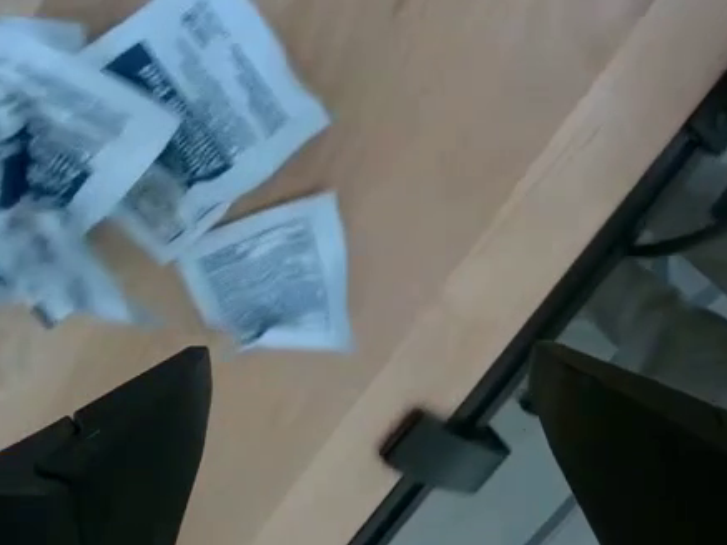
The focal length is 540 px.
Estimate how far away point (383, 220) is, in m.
0.163
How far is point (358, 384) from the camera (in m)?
0.187
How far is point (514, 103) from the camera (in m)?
0.160
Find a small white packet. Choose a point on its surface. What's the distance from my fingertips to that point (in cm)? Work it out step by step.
Where the fingertips would meet: at (367, 362), depth ≈ 11.0 cm
Small white packet: at (263, 270), depth ≈ 15.3 cm
Forward = object depth - fingertip depth = 15.3 - 11.0 = 4.3 cm
Right of the fingertips ≈ -2.5 cm
Down from the fingertips ≈ -1.9 cm
Total distance = √(forward² + right² + down²) = √(4.3² + (-2.5)² + (-1.9)²) = 5.3 cm
